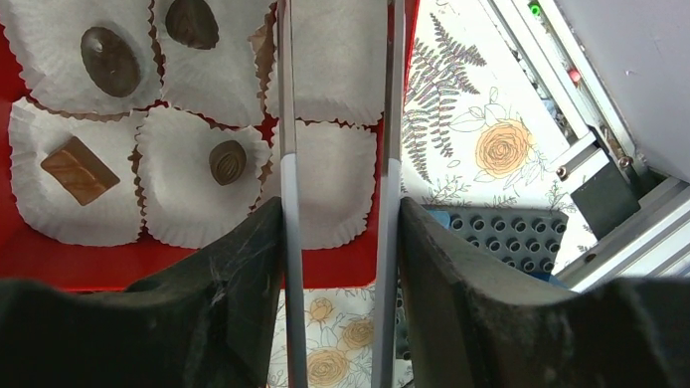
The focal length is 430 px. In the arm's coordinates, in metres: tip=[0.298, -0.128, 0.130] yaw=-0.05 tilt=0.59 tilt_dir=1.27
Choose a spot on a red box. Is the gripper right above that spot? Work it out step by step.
Red box: pixel (18, 253)
Where the gripper would land: (311, 127)
Error right in the image ~ -0.159 m
Error up in the image ~ -0.054 m
Image right, in the arm's axes = (cos(yaw), sin(yaw)) = (cos(-0.05), sin(-0.05)) = (0.999, -0.050)
Image up, in the arm's axes = (-sin(yaw), cos(yaw)) = (0.050, 0.999)
Move = error right * image right + error up * image up = -0.159 * (0.999, -0.050) + (-0.054) * (0.050, 0.999) = (-0.162, -0.046) m
Goal = tip + move = (0.298, -0.128) + (-0.162, -0.046) = (0.136, -0.174) m
Distance to move = sqrt((-0.162)**2 + (-0.046)**2) = 0.168 m
Lined up (within 0.02 m)? 0.168 >= 0.02, so no
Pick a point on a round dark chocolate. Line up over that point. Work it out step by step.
Round dark chocolate: pixel (191, 20)
Where the gripper would land: (311, 127)
Error right in the image ~ -0.061 m
Error up in the image ~ 0.062 m
Image right, in the arm's axes = (cos(yaw), sin(yaw)) = (cos(-0.05), sin(-0.05)) = (0.999, -0.050)
Image up, in the arm's axes = (-sin(yaw), cos(yaw)) = (0.050, 0.999)
Move = error right * image right + error up * image up = -0.061 * (0.999, -0.050) + 0.062 * (0.050, 0.999) = (-0.058, 0.065) m
Goal = tip + move = (0.298, -0.128) + (-0.058, 0.065) = (0.240, -0.063) m
Distance to move = sqrt((-0.058)**2 + 0.065**2) = 0.087 m
Lined up to begin with (within 0.02 m)? 0.087 >= 0.02, so no
